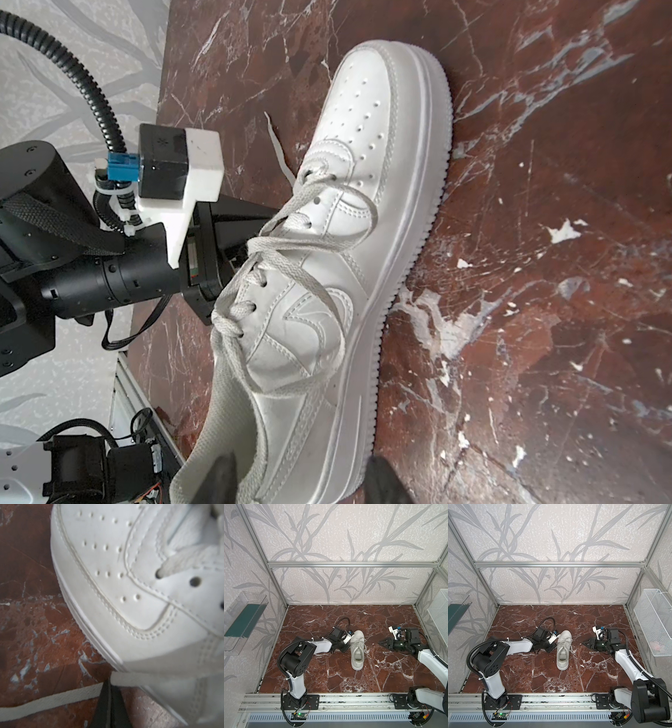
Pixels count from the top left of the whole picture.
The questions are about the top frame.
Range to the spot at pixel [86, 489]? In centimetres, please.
42.3 cm
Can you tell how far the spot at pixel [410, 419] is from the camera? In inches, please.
9.5 in
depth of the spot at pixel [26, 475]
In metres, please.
0.385 m
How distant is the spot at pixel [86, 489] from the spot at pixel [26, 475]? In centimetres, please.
6.7 cm
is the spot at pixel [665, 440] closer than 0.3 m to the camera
Yep
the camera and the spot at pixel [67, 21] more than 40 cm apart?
Yep
